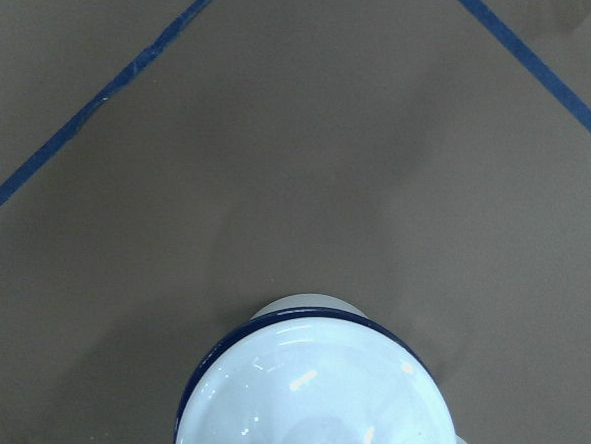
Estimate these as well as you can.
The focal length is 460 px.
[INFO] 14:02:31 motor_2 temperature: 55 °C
1. If you measured straight from the spot near (308, 387) to the spot at pixel (587, 76) with a ruler, what would you get? A rough figure will do. Reply in plain English.
Approximately 253 millimetres.
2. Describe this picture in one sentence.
A glossy white round object with a dark blue rim sits at the bottom of the view, over a plain grey-brown surface marked with two blue strips.
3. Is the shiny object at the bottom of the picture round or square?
It is round.
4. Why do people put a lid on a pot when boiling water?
A lid keeps the heat in, so the water boils faster.
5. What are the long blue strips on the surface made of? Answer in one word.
Tape
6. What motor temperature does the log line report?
55 °C
